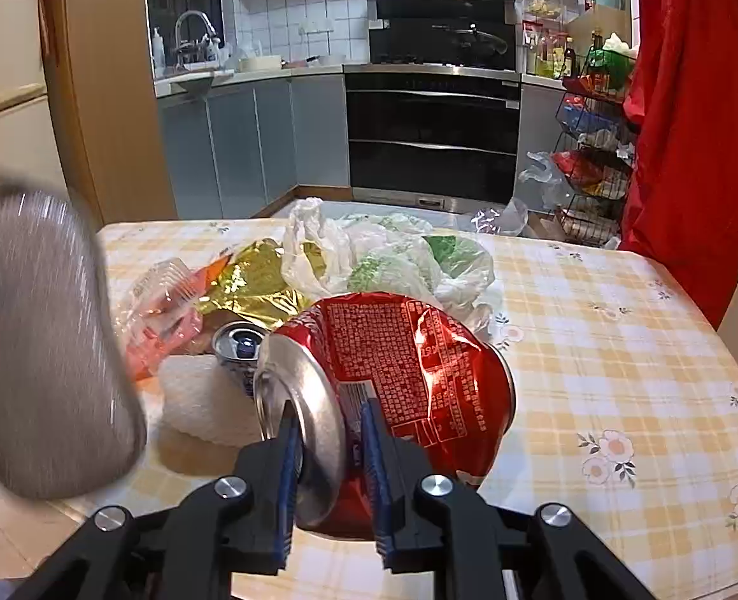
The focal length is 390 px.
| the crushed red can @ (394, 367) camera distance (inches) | 5 |
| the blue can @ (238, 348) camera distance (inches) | 11 |
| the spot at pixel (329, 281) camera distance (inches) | 13 |
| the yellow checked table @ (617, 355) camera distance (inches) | 15 |
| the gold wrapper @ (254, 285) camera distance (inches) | 14 |
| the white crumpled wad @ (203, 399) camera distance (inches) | 11 |
